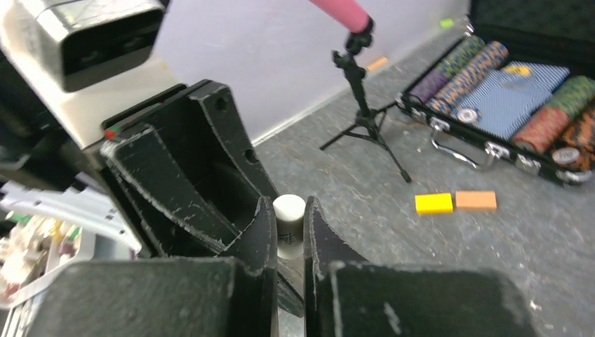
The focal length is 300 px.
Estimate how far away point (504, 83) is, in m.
0.498
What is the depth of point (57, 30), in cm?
9.4
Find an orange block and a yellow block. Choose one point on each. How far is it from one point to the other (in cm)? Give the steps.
Orange block: pixel (473, 200), depth ≈ 43.0 cm
Yellow block: pixel (432, 203), depth ≈ 45.1 cm
Offset across the image ≈ 5.1 cm
Depth offset = 45.1 - 43.0 = 2.1 cm
Distance = √(offset across the image² + depth offset²) = √(5.1² + 2.1²) = 5.5 cm
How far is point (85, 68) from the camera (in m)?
0.116
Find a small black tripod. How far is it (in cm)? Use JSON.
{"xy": [358, 42], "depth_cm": 41.8}
